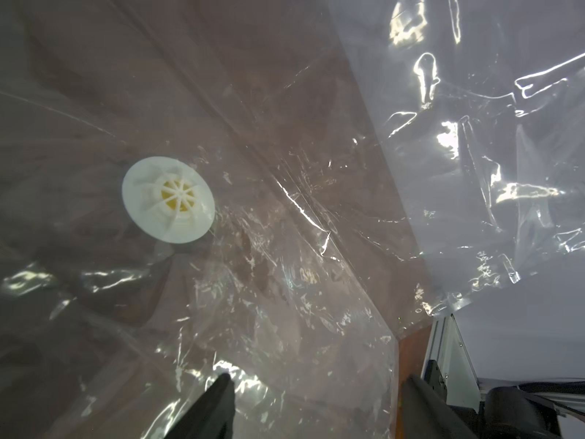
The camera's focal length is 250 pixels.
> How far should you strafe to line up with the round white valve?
0.092 meters to the left
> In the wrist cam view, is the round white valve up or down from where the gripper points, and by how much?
0.033 meters up
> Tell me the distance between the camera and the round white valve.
0.153 meters
